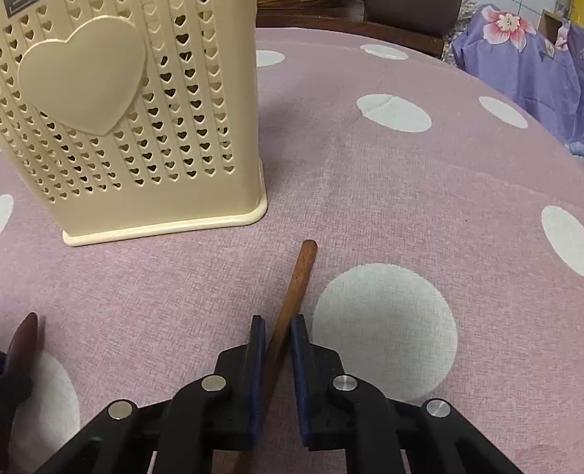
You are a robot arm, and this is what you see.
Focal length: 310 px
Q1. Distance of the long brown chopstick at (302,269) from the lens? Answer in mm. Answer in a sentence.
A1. Its depth is about 145 mm.

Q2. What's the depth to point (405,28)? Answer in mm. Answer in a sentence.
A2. The depth is 499 mm.

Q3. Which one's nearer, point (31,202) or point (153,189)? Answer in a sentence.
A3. Point (153,189) is in front.

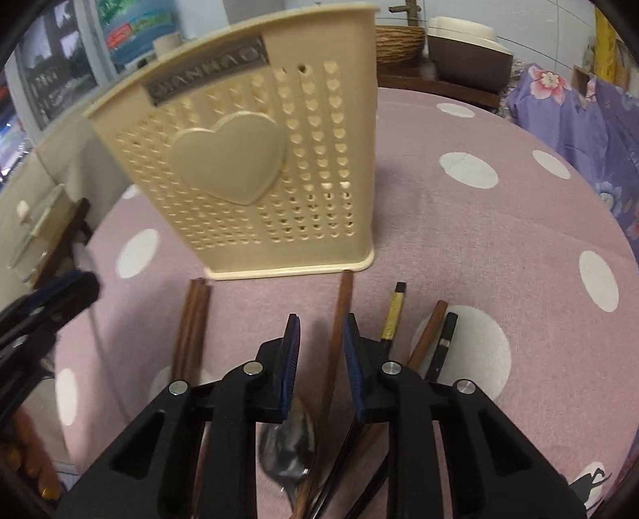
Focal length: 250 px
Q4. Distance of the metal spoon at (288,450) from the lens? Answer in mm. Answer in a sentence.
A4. Its depth is about 99 mm.

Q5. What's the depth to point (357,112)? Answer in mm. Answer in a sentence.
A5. The depth is 82 mm.

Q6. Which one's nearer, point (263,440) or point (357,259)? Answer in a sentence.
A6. Point (263,440) is in front.

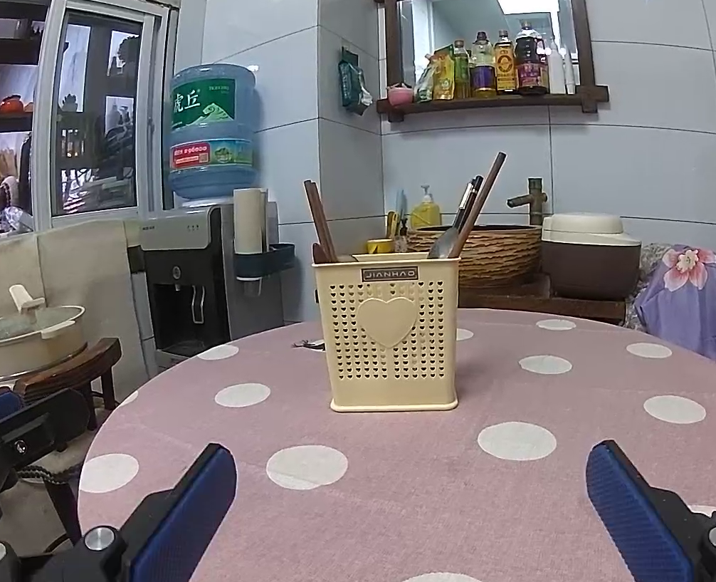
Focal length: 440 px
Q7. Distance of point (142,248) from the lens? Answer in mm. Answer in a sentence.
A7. Its depth is about 1183 mm.

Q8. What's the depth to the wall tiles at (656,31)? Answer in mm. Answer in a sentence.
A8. The depth is 984 mm.

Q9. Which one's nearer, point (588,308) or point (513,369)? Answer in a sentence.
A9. Point (513,369) is in front.

